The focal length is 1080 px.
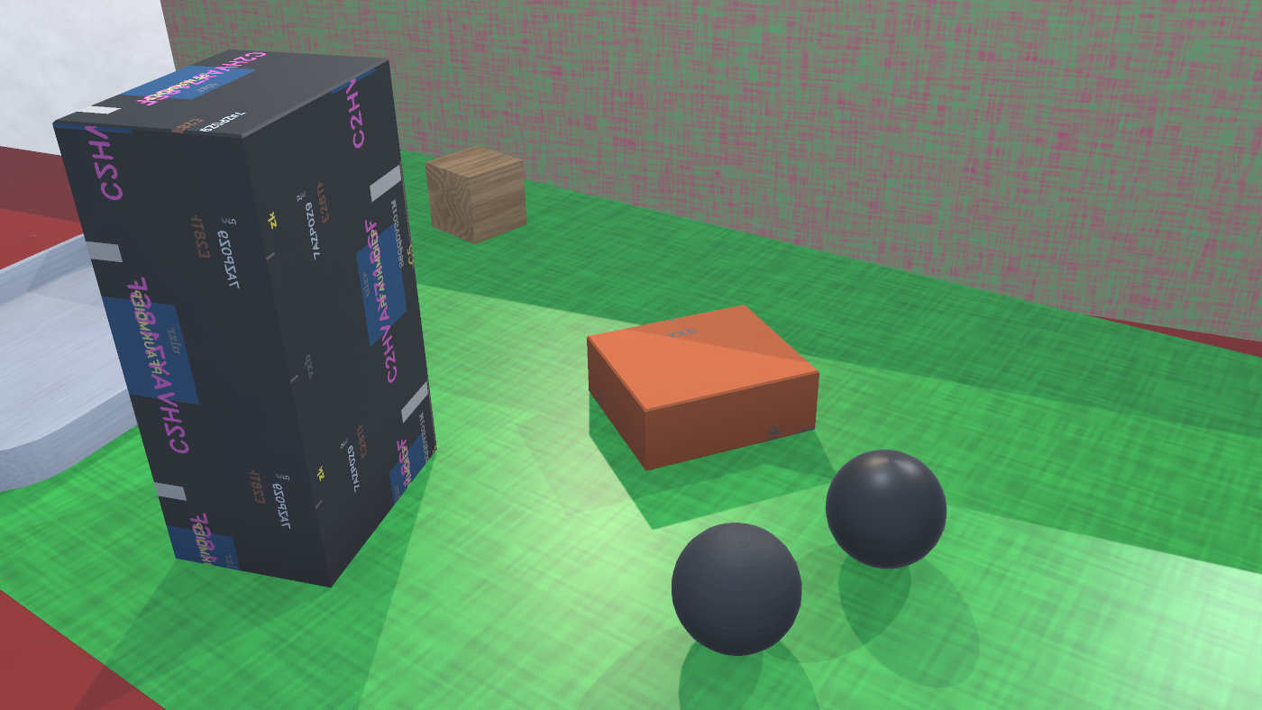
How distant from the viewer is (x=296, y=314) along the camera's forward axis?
34.5cm

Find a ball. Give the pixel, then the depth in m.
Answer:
[886, 509], 0.370 m

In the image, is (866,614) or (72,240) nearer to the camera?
(866,614)

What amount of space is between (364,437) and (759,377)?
0.164 m

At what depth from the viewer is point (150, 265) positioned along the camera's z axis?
339 mm

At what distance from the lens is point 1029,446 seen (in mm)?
462

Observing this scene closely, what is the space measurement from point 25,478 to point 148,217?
0.593ft

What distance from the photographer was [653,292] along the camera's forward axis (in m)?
0.599

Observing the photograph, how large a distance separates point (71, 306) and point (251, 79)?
0.296m

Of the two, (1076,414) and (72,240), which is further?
(72,240)

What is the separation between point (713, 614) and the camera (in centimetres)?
33.6

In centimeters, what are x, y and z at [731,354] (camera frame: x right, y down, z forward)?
(4.4, 0.0, 47.3)

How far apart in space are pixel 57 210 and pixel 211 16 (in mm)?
477

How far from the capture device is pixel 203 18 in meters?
1.127

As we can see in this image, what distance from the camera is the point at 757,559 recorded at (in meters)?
0.338

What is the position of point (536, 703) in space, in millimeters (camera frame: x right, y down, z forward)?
(-30, 110, 341)

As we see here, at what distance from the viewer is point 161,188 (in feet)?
1.060

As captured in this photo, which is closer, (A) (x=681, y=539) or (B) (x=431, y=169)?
(A) (x=681, y=539)
